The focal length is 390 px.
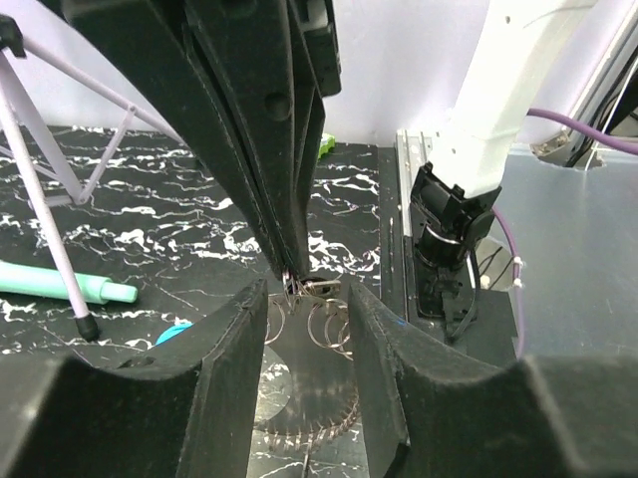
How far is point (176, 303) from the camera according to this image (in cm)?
47.8

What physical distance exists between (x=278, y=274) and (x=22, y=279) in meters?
0.446

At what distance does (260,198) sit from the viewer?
141mm

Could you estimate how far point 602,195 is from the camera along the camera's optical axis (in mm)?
621

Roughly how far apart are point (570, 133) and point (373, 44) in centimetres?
37.1

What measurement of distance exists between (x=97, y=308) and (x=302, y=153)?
0.417 metres

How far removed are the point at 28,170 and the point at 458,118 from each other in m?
0.430

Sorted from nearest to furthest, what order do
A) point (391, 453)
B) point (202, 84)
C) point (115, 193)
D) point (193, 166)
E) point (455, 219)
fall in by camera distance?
point (391, 453) < point (202, 84) < point (455, 219) < point (115, 193) < point (193, 166)

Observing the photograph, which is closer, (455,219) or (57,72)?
(455,219)

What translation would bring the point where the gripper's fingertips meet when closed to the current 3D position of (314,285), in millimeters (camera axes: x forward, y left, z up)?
(28, -3, -1)

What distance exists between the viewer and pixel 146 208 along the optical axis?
58.6 centimetres

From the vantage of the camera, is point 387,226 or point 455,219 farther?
point 387,226

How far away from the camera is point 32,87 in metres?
0.724

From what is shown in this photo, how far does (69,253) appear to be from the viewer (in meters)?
0.528

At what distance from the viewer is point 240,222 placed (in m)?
0.569

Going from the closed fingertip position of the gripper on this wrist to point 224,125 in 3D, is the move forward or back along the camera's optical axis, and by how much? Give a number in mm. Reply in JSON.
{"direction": "back", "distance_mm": 28}

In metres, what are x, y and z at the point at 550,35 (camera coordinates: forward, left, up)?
(0.286, -0.178, 0.154)

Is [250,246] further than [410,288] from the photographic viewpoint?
Yes

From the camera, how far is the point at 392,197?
0.623m

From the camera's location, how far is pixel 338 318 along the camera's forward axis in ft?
0.580

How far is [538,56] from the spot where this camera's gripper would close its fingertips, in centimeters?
28.3

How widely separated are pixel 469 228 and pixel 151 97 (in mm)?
376

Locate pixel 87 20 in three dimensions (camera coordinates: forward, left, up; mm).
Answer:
(88, 51, 51)

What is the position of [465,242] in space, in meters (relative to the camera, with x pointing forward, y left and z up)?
(0.445, -0.175, 0.000)

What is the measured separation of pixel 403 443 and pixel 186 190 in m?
0.599

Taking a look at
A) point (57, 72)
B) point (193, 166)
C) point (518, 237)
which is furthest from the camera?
point (57, 72)

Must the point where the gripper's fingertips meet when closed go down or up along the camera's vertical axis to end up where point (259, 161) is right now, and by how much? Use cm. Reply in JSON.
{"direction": "up", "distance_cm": 4.5}
